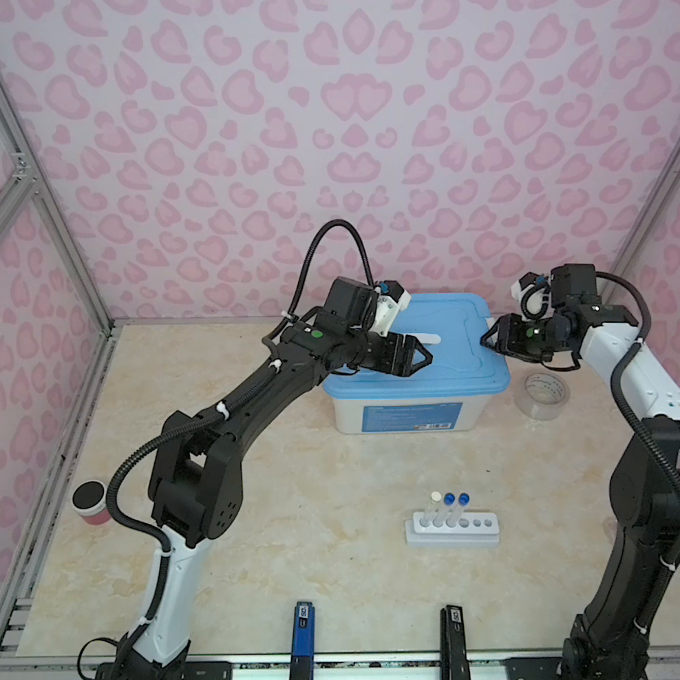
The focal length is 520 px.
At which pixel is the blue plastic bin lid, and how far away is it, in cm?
(451, 326), 96.6 cm
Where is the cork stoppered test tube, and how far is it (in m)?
(436, 497), 0.769 m
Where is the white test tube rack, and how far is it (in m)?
(473, 528), 0.858 m
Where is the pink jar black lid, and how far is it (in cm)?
(88, 500), 88.5 cm
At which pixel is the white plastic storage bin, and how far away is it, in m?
(354, 415), 0.969 m
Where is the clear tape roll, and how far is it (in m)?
(542, 396), 1.081 m
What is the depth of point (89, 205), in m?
1.027
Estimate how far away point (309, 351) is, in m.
0.676
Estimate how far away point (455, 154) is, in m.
0.963
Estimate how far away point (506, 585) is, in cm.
84.7
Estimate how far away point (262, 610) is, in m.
0.824
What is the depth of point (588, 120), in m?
0.915
